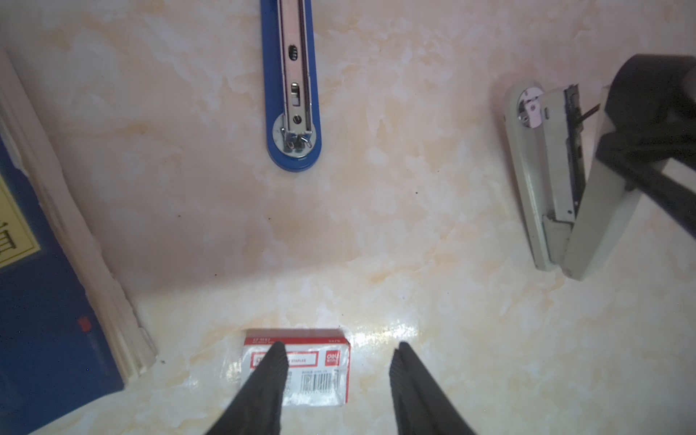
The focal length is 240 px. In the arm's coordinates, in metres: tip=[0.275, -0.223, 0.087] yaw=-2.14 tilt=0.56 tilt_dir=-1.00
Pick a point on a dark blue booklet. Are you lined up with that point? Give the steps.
Dark blue booklet: at (59, 370)
Going straight down, the gripper lands at: (307, 298)
Offset right in the picture ≈ -0.131 m
Offset up in the picture ≈ -0.022 m
Picture right, in the arm's axes = (cos(yaw), sin(yaw)) = (cos(-2.14), sin(-2.14)) = (-0.539, -0.842)
Picture up, in the arm's axes = (-sin(yaw), cos(yaw)) = (0.842, -0.539)
Move = offset right × picture right + offset up × picture up = -0.131 × (-0.539, -0.842) + (-0.022) × (0.842, -0.539) = (0.052, 0.122) m
Target = tip + move = (0.275, -0.223) + (0.052, 0.122) = (0.327, -0.101) m
Length of the move = √(0.052² + 0.122²) = 0.133 m
Lined up (within 0.02 m)? 0.133 ≥ 0.02, so no
